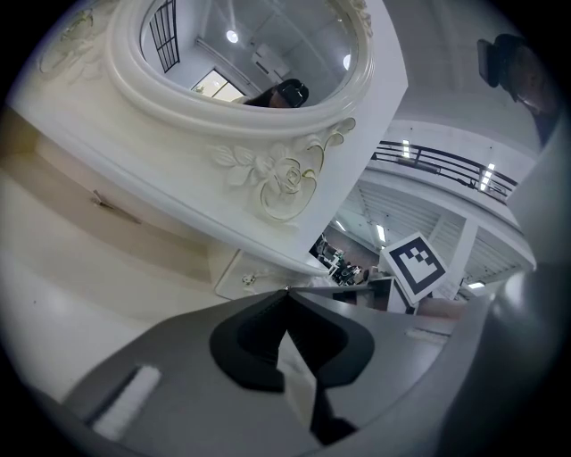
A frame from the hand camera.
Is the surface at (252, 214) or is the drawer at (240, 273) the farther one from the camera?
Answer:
surface at (252, 214)
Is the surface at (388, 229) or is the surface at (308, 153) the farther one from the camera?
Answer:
surface at (388, 229)
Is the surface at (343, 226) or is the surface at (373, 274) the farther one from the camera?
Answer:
surface at (343, 226)
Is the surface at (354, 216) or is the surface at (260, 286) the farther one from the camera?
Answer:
surface at (354, 216)
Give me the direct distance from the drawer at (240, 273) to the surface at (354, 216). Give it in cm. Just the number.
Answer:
444.3
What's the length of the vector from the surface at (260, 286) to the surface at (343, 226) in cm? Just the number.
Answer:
488.6
